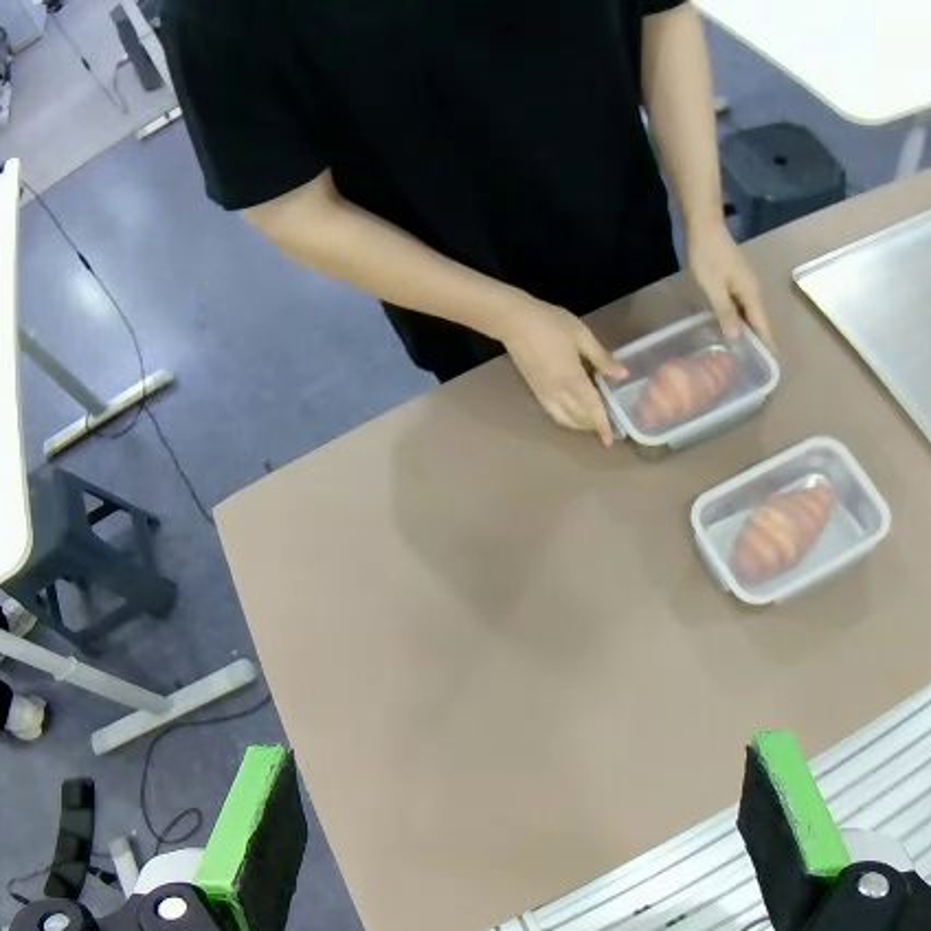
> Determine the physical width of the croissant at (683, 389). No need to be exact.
Roughly 7 cm.
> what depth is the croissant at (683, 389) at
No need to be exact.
Roughly 88 cm.
